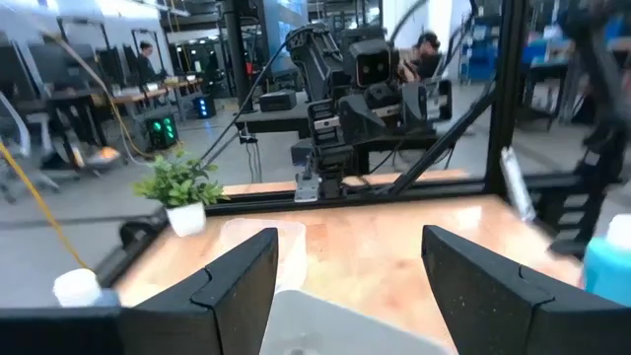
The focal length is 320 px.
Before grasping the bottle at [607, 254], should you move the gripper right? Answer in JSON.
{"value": true}
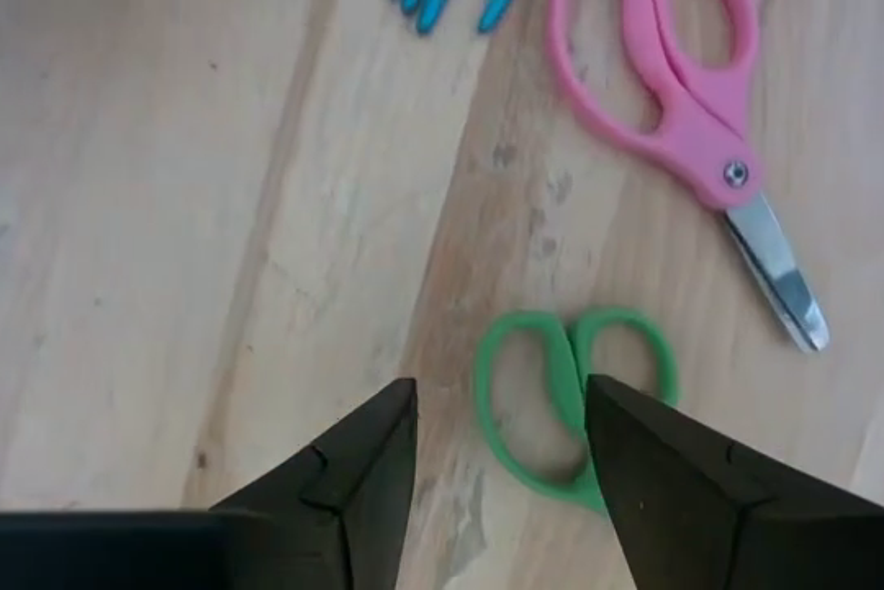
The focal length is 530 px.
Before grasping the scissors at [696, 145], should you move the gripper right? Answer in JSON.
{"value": true}
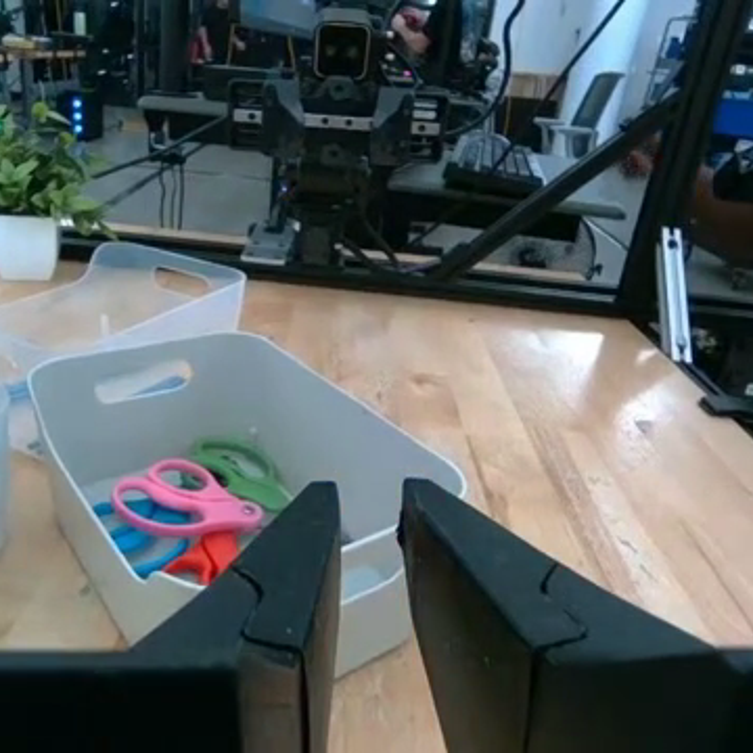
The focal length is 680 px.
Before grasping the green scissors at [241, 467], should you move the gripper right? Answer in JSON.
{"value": false}
